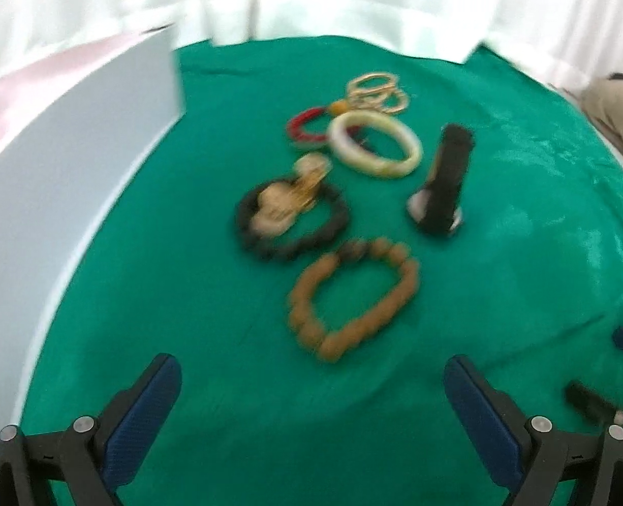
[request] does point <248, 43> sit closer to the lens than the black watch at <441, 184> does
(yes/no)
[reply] no
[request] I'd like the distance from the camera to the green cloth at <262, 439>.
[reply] 11.7 centimeters
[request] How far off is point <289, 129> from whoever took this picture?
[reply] 25.7 centimeters
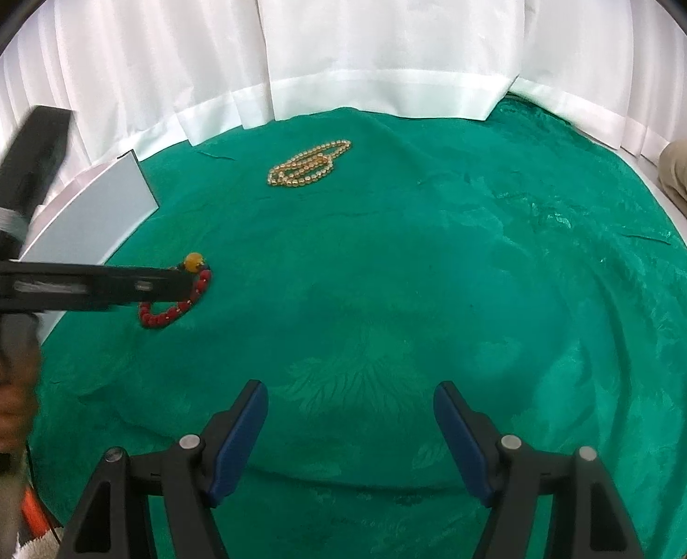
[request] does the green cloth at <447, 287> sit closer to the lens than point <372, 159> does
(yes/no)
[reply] yes
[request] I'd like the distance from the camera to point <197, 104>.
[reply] 46.8 centimeters
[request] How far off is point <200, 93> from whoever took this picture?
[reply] 45.5 centimeters
